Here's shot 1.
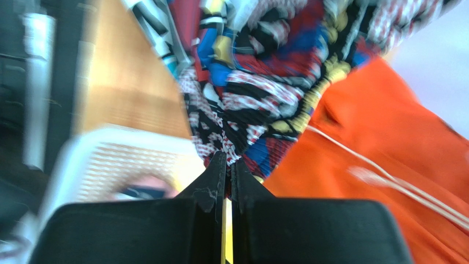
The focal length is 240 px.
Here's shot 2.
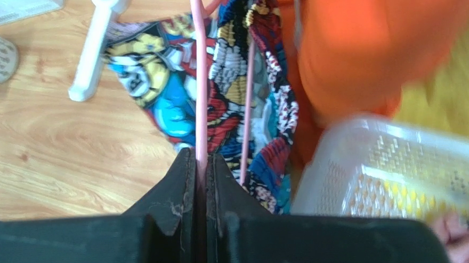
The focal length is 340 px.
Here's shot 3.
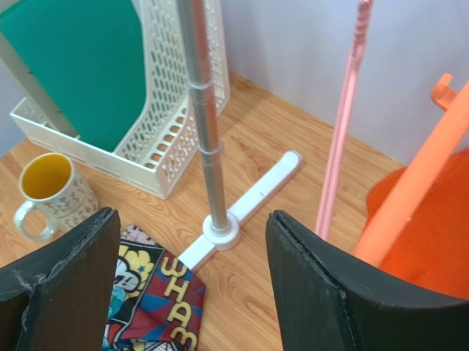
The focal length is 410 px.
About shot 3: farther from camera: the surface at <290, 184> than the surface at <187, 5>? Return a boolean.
true
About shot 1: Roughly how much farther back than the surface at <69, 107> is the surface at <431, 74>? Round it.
25 centimetres
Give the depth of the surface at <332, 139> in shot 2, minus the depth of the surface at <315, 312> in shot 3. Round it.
25 centimetres
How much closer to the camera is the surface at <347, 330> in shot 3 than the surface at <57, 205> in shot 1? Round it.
29 centimetres
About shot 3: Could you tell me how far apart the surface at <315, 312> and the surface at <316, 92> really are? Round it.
68 centimetres
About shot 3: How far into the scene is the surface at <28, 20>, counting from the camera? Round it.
51 centimetres
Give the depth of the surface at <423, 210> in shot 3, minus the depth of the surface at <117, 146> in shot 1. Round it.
22 centimetres
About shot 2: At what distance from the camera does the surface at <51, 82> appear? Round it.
58 centimetres
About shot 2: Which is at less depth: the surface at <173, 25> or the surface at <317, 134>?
the surface at <317, 134>
